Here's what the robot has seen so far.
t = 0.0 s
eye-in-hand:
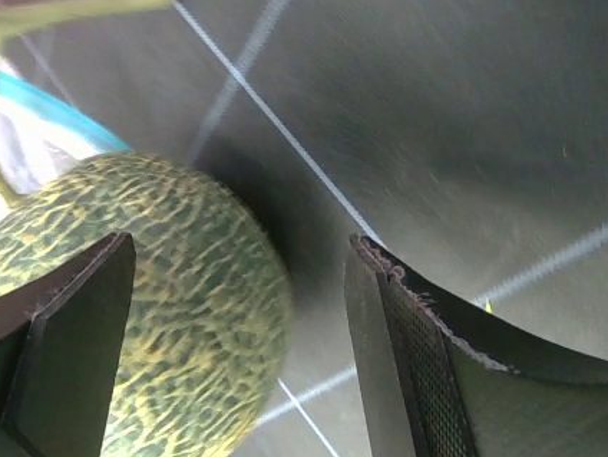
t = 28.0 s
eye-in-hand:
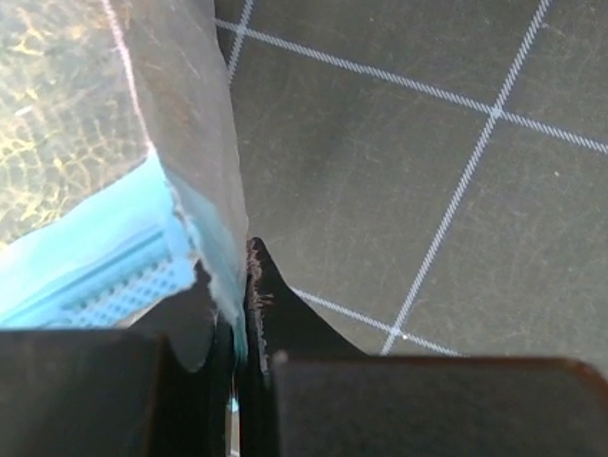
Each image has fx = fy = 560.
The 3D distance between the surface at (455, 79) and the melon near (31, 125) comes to 19 centimetres.
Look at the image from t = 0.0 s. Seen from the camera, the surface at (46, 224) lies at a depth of 16 centimetres.
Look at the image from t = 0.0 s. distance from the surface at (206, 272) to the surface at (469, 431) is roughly 11 centimetres
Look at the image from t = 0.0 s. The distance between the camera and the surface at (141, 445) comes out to 16 centimetres.
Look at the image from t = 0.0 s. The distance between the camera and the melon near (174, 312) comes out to 16 centimetres.
